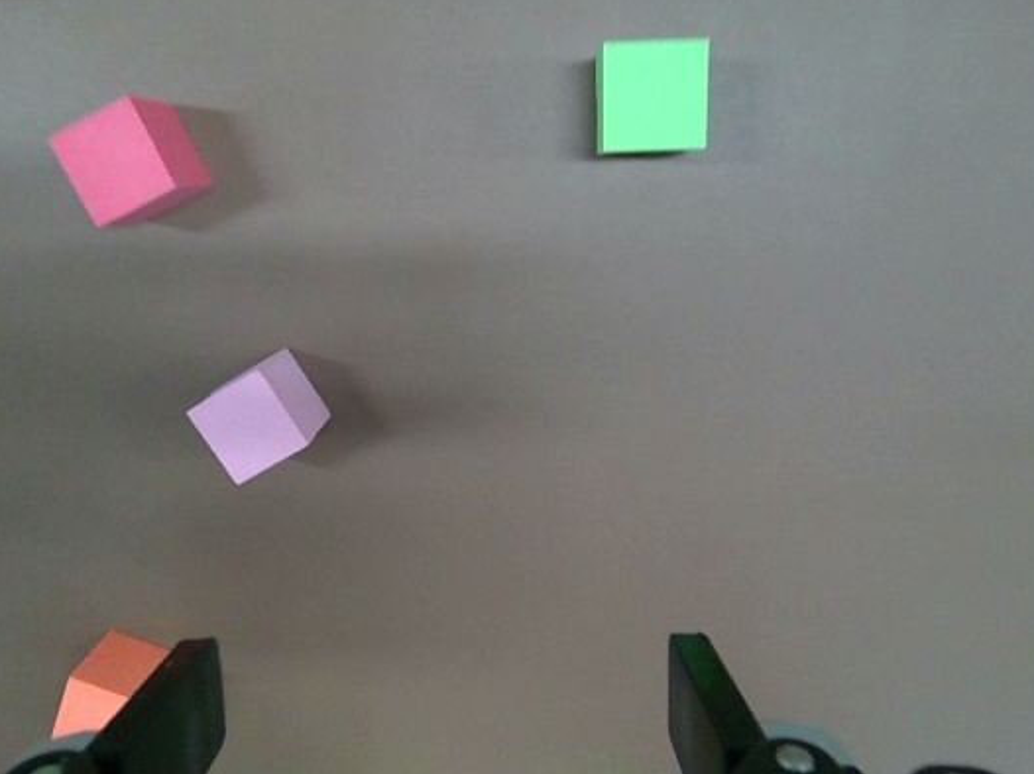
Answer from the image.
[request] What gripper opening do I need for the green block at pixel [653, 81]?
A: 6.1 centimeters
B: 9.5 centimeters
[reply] A
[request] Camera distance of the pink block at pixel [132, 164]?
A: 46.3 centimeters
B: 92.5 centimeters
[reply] A
